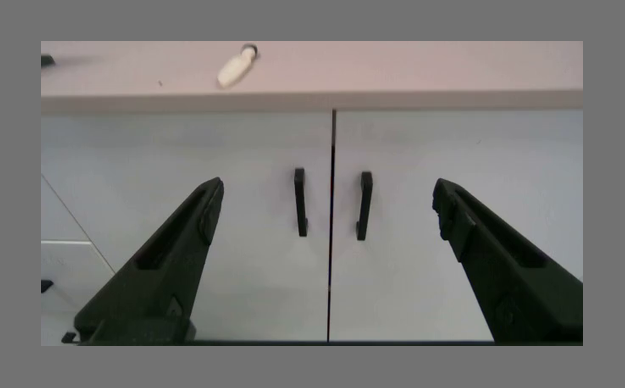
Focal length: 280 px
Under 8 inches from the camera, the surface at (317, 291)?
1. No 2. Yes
1.
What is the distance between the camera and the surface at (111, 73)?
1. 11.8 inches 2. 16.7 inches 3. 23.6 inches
1.
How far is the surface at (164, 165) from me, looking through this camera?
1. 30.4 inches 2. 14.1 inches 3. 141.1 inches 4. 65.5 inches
2.
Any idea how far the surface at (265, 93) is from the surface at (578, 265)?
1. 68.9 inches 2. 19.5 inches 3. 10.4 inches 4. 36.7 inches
2.
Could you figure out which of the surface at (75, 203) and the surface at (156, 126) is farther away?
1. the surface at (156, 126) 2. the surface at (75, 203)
2.
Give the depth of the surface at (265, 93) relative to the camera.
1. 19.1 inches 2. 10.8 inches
2.
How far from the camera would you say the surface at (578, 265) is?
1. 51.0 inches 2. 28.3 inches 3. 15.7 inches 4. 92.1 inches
3.
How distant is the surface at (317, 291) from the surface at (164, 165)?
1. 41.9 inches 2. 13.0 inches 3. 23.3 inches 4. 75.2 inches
2.
